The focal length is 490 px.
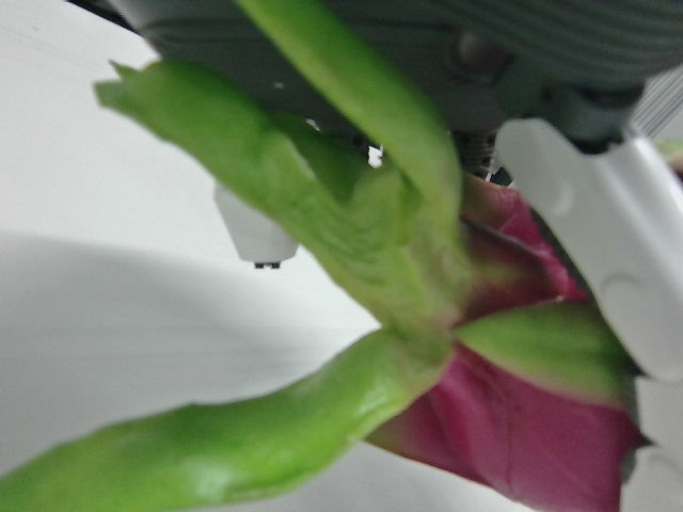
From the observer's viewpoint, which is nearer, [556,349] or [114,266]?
[556,349]

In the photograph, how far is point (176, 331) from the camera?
22.1 cm

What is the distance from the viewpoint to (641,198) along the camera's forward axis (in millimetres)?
74

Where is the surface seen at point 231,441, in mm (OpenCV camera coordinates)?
(-20, 34, 90)

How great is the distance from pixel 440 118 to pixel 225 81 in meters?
0.041

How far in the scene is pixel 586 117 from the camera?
73 mm

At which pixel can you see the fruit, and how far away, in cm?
[512, 428], 12.5 cm

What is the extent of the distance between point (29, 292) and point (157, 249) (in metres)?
0.073

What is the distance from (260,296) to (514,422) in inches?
7.21

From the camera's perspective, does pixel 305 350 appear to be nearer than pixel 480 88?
No

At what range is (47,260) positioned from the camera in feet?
0.677

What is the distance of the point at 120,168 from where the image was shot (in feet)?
0.959

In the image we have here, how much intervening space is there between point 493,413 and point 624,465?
0.114 ft

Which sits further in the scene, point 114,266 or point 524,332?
point 114,266

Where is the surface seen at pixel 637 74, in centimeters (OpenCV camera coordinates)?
(4.1, -2.5, 6.9)

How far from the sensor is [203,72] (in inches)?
3.65

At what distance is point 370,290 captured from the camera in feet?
0.331

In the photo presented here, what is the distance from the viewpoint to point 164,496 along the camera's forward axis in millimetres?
86
